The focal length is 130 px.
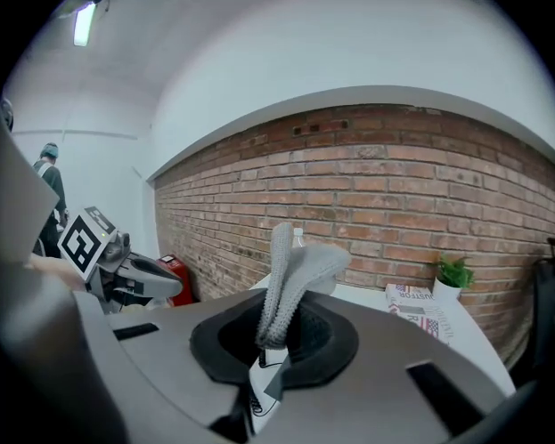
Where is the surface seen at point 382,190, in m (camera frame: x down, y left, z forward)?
(-0.107, -0.359, 0.385)

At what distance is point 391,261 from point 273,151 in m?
0.664

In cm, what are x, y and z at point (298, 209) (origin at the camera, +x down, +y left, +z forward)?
(-5.2, -8.8, 54.8)

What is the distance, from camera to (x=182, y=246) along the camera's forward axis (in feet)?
3.928

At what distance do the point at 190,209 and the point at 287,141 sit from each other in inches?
37.54

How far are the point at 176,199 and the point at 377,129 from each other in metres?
1.608

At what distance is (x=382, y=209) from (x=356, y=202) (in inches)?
3.70

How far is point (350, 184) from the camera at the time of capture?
43.9cm

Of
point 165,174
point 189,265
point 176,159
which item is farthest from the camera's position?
point 165,174

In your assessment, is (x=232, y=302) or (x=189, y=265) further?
(x=189, y=265)

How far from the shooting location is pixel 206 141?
0.693 metres

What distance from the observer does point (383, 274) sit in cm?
40.1

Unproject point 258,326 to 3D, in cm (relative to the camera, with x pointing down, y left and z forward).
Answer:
(6.6, 1.2, 7.2)

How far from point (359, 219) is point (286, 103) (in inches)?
19.52

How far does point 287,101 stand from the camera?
383 millimetres

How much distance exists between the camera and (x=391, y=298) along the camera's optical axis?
320mm

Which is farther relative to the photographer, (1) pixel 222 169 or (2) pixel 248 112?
(1) pixel 222 169

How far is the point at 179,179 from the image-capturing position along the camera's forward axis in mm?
1118

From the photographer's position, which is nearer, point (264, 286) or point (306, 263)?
point (306, 263)

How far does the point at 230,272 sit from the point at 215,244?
0.221m

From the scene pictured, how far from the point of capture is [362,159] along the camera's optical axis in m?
0.406

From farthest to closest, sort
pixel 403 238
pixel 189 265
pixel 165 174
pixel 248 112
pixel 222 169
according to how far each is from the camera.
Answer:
pixel 165 174 → pixel 189 265 → pixel 222 169 → pixel 248 112 → pixel 403 238

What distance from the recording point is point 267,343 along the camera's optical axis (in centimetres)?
6.6
